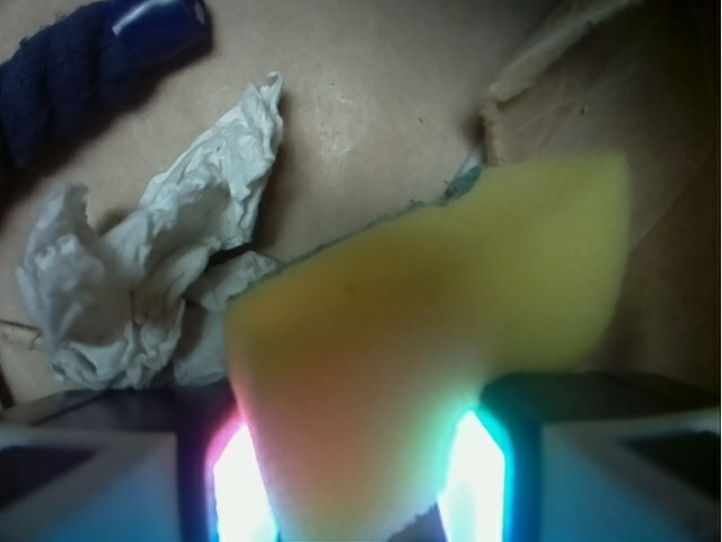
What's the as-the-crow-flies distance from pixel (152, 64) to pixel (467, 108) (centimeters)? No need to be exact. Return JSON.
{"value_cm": 6}

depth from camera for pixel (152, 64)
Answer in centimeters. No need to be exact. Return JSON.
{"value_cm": 6}

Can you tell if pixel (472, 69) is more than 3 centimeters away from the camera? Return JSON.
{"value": true}

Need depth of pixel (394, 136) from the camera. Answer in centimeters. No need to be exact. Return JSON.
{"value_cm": 7}

